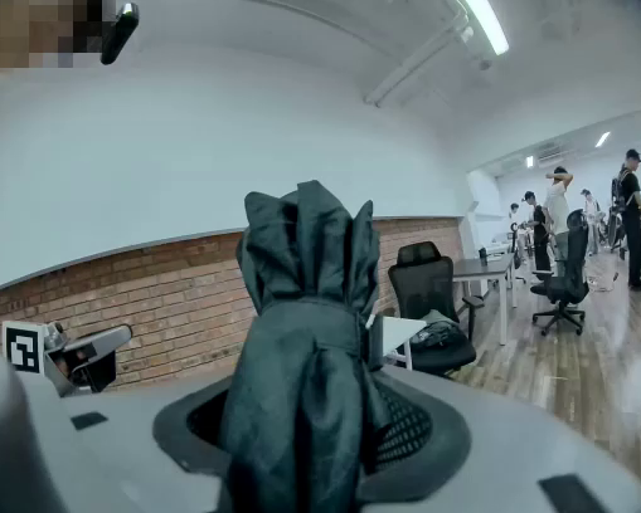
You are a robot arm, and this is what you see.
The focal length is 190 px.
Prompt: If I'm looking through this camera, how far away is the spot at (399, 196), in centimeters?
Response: Around 168.6 cm.

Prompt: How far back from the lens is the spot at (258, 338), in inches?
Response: Maybe 3.0 in.

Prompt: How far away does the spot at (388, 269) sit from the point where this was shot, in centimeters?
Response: The camera is 157.0 cm from the spot at (388, 269).

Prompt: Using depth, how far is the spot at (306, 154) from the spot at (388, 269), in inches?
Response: 43.7 in

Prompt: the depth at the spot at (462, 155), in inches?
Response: The camera is 97.0 in from the spot at (462, 155).

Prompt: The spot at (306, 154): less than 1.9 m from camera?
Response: yes

